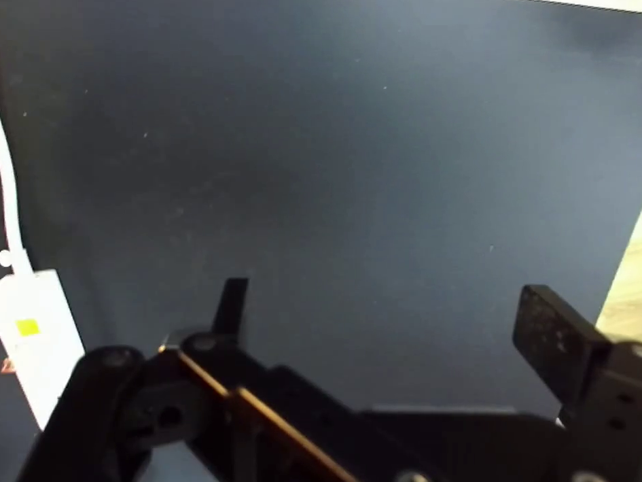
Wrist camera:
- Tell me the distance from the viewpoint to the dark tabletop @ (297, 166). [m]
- 0.440 m.
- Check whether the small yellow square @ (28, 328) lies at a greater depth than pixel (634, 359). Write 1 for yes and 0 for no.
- 1
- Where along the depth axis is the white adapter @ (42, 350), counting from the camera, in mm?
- 451 mm.
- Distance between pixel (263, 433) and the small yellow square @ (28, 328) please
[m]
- 0.433 m.
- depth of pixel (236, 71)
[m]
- 0.404 m.
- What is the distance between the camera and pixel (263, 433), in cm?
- 9.2 cm.
